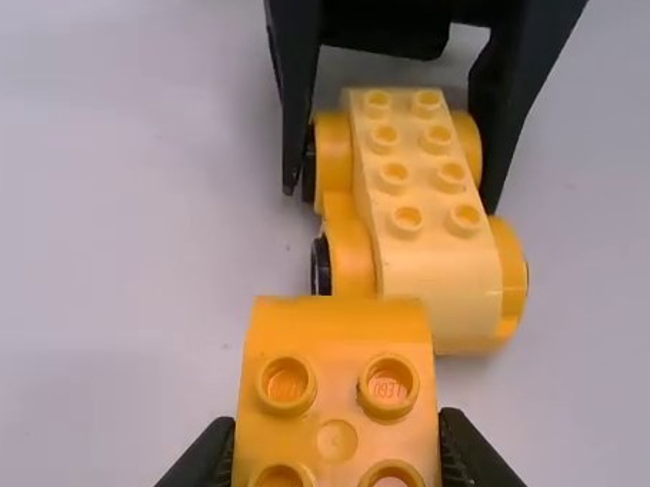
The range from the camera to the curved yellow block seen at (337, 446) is 3.4 in.
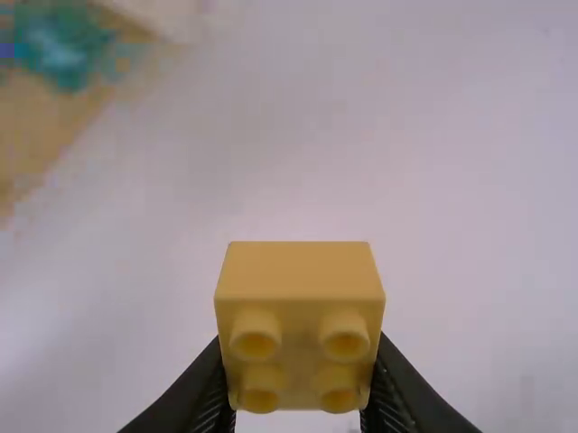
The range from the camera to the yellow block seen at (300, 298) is 2.5 in.
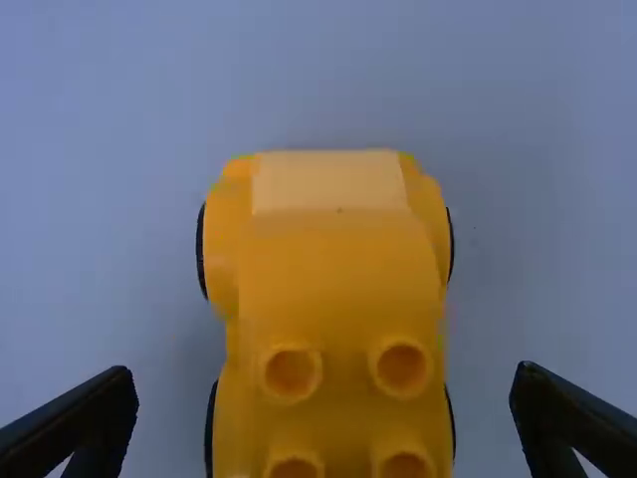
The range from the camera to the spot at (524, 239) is 4.9 in.
